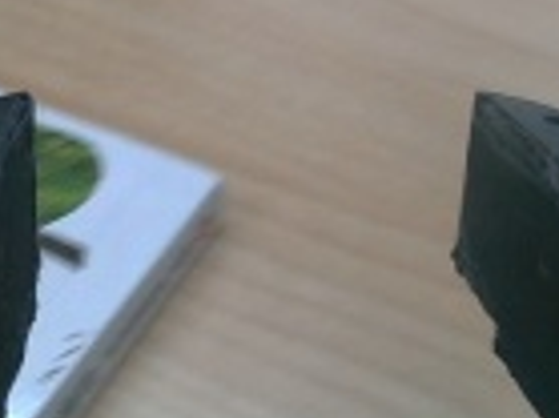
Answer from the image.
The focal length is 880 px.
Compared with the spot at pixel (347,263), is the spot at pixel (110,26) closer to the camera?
no

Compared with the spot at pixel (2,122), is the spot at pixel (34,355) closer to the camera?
no

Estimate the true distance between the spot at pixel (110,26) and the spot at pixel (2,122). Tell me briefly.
0.191 m or so.

